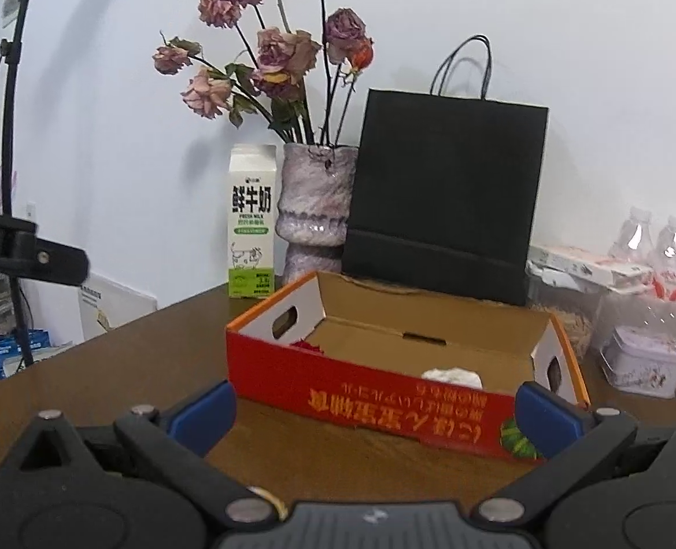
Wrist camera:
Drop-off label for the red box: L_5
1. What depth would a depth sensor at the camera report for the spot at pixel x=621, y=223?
Roughly 53.4 cm.
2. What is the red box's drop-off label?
The red box's drop-off label is L_5.
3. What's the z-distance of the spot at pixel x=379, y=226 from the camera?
It's 59.5 cm away.
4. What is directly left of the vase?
A milk carton
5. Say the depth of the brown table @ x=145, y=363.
The camera is 45.4 cm from the brown table @ x=145, y=363.
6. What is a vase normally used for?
Holding flowers
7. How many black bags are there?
One
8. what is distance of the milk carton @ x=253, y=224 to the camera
64.3 cm.
